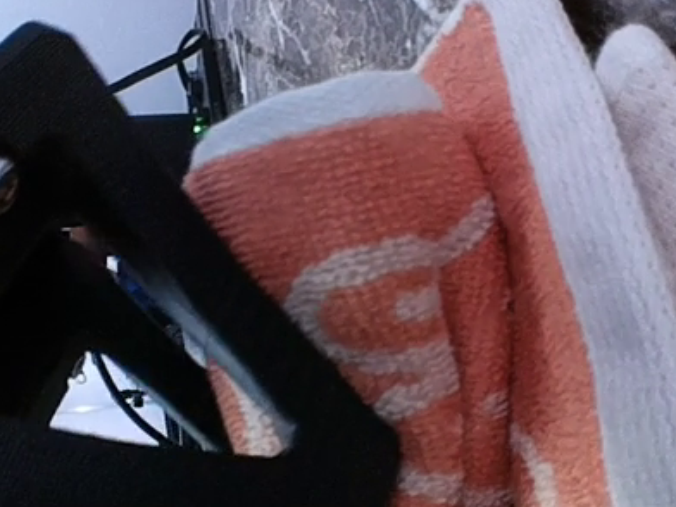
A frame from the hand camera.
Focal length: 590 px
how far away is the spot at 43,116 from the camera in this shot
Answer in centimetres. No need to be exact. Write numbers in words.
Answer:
seven centimetres
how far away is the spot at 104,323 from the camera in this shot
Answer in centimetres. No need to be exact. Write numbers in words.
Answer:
eleven centimetres
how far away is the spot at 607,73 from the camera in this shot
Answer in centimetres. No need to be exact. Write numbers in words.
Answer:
seven centimetres
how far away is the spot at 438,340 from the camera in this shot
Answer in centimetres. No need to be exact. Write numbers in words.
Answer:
seven centimetres
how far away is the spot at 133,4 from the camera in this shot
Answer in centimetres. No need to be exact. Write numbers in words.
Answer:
fifty-three centimetres
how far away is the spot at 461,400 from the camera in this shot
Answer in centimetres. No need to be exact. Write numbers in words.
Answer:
seven centimetres
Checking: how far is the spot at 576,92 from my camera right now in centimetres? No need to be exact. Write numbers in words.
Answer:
seven centimetres
